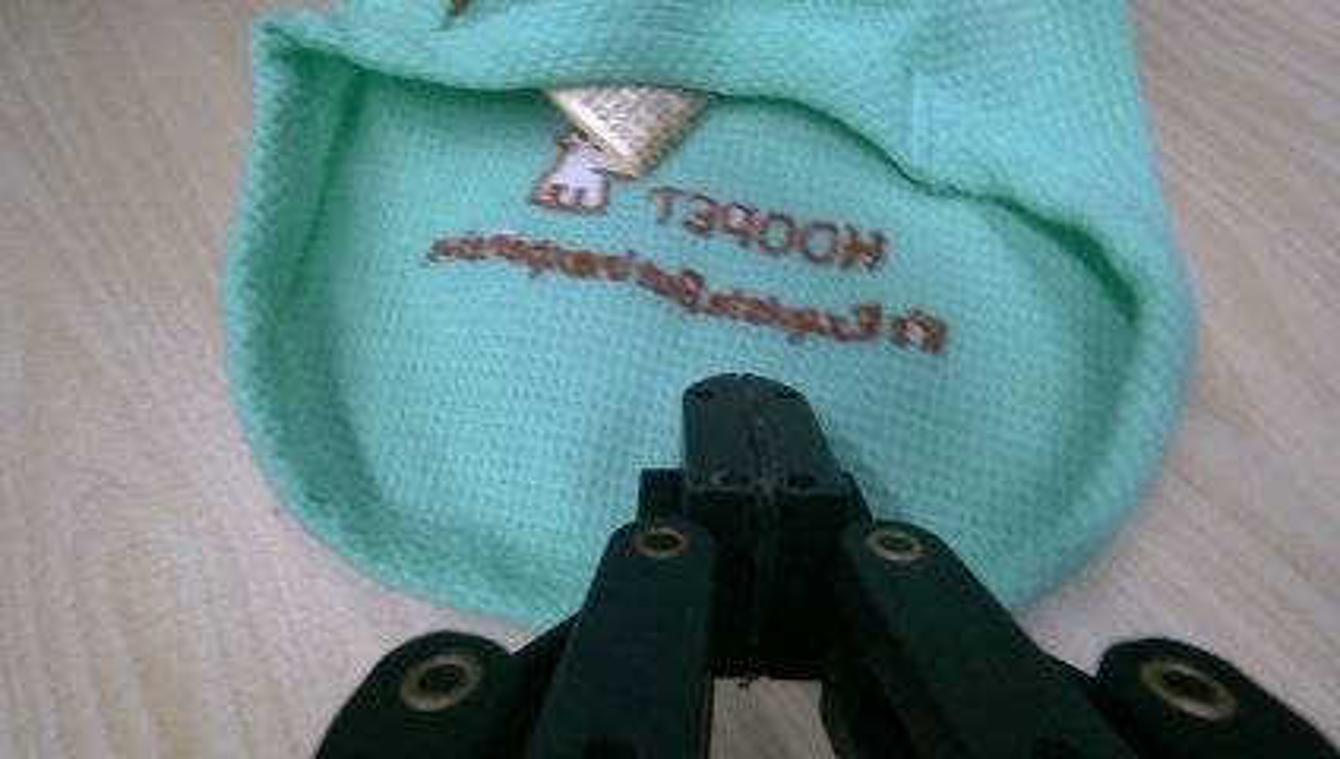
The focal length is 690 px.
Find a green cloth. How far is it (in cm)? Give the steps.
Position in the image: (889, 245)
Edge pixels: (229, 313), (1189, 313)
Size in pixels = 1189 - 229 = 960 px
True size ≈ 17.6 cm
Depth = focal length * true size / size in pixels = 690 * 17.6 / 960 = 12.7 cm
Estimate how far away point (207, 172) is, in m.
0.15
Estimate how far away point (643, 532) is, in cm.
7.0
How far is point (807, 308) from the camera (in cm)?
12.7
